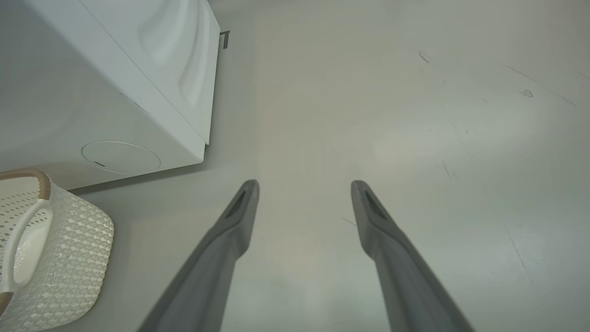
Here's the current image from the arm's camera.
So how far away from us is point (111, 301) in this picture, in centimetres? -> ~36.5 centimetres
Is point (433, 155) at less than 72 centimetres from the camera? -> Yes
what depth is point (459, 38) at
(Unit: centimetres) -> ~54.0 centimetres
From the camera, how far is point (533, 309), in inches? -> ~10.1 inches
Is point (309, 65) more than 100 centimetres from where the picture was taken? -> No
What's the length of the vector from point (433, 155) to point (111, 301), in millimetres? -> ~598 millimetres
